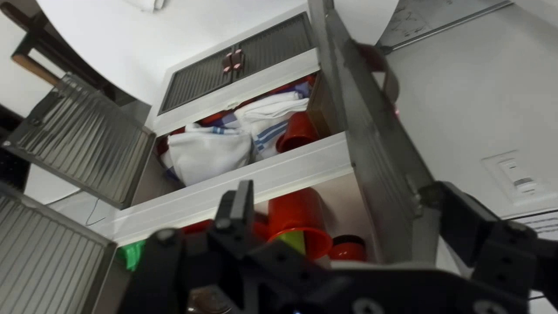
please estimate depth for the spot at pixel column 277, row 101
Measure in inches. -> 24.2 inches
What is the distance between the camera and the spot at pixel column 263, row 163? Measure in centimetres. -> 45.4 centimetres
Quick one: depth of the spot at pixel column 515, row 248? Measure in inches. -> 3.8 inches
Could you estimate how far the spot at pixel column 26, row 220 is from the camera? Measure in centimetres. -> 40.5 centimetres
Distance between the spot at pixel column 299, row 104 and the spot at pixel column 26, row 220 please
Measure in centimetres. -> 44.3 centimetres
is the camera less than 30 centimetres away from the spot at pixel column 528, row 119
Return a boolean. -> False
